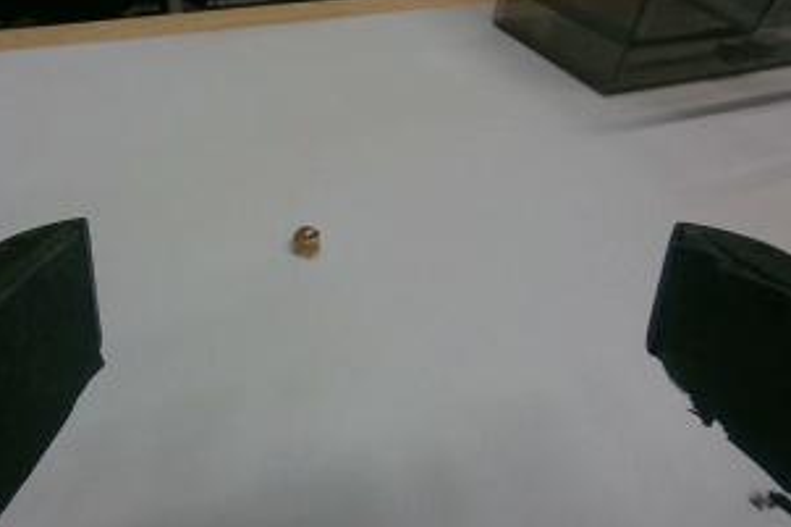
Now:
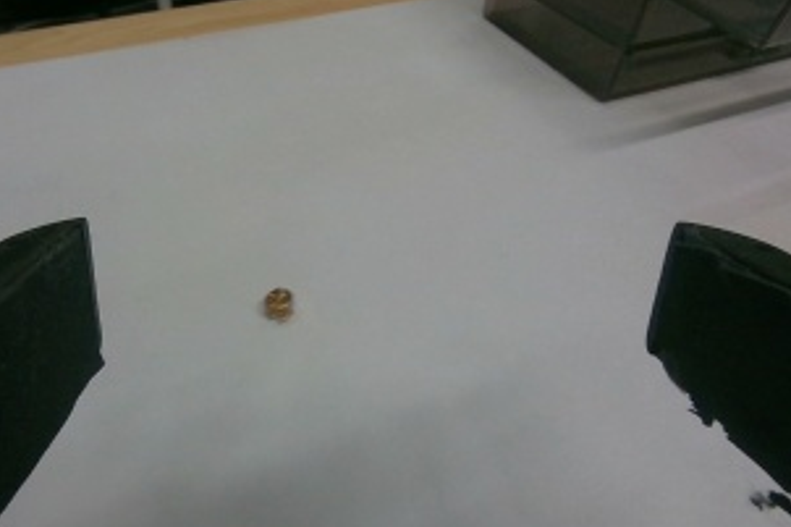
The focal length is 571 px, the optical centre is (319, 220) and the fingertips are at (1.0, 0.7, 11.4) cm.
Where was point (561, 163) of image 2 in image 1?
[568, 146]
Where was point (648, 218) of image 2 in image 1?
[649, 201]
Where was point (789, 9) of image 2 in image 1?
out of view
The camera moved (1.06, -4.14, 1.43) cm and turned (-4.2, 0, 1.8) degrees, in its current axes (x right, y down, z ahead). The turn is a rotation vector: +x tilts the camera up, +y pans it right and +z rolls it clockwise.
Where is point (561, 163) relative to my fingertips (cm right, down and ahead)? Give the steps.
Match in image 1: (568, 146)
Lens distortion: small
Without the rotation = (568, 146) rotated by (4.2, 0, -1.8) degrees = (568, 95)
Shift in y = 95 - 163 = -68 px
Pixels from centre = 95 - 220 = -125 px
Depth = (focal length × move down - pixels from centre × move ahead) / shift = (571 × (-4.14) - (-125) × 1.43) / (-68) = (-2363.94 - (-178.75)) / (-68) = -2185.19 / (-68) = 32.1 cm
Right of the camera = (x - centre x) × depth / focal length = (561 - 319) × 32.1 / 571 = 13.6 cm
Down from the camera = (y - centre y) × depth / focal length = (163 - 220) × 32.1 / 571 = -3.2 cm
Offset = (right, down, depth) - fingertips = (13.6, -3.2, 32.1) - (1.0, 0.7, 11.4) = (12.6, -3.9, 20.7) cm
Between the fingers? no
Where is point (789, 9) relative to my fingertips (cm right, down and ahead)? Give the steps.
Match in image 1: out of view, so can't triangulate
Depth by eye ≈ 25.6 cm
Right of the camera ≈ 21.3 cm
Down from the camera ≈ -9.6 cm
Offset = (right, down, depth) - fingertips = (21.3, -9.6, 25.6) - (1.0, 0.7, 11.4) = (20.3, -10.3, 14.2) cm
Between the fingers? no
